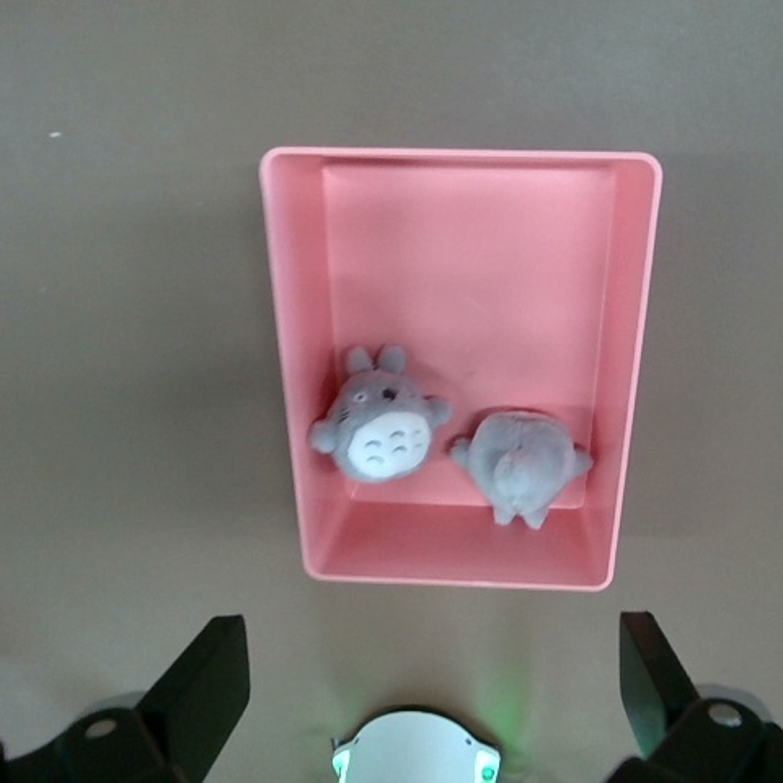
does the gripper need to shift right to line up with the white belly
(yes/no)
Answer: No.
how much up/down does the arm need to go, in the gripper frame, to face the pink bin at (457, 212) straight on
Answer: Up by 6.3 inches.
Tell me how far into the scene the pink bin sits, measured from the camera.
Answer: 18.9 inches.
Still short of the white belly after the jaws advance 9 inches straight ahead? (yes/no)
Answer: Yes.
